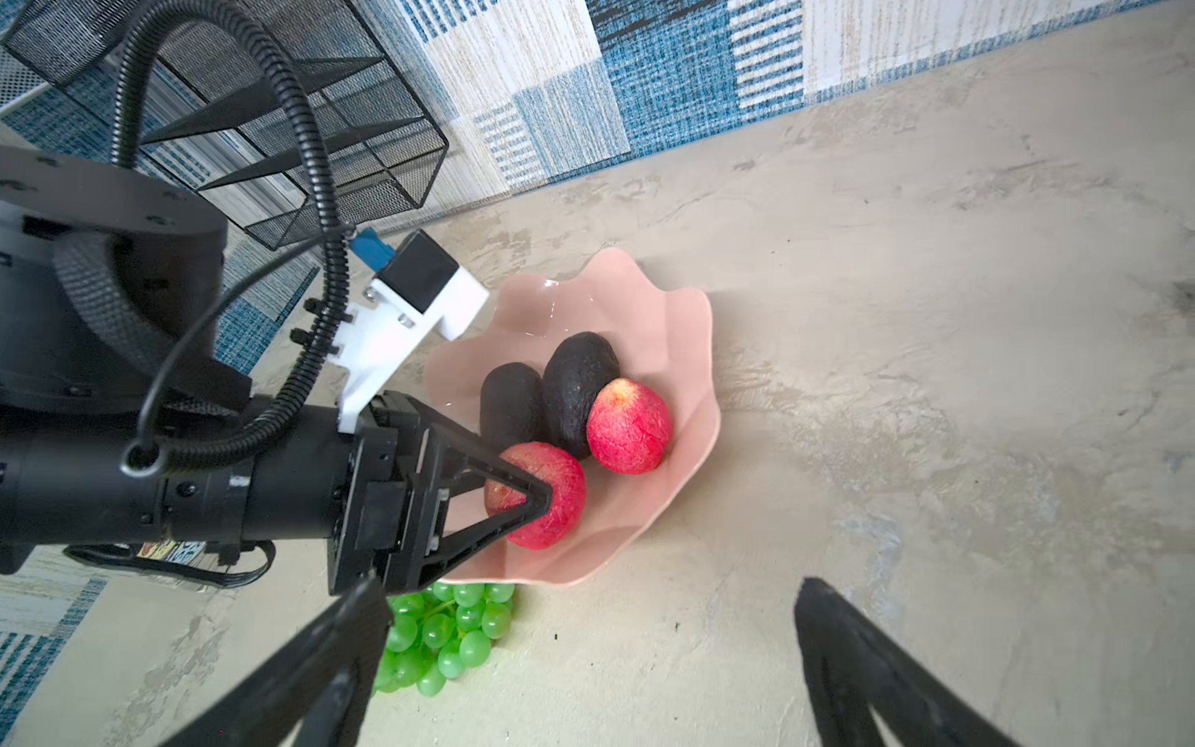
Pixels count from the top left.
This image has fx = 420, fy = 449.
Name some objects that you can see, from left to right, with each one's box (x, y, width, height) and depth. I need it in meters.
1. green grape bunch: [373, 582, 142, 115], 0.263 m
2. pink bowl: [424, 248, 297, 337], 0.318 m
3. black avocado: [480, 362, 68, 90], 0.310 m
4. black avocado: [543, 332, 78, 128], 0.299 m

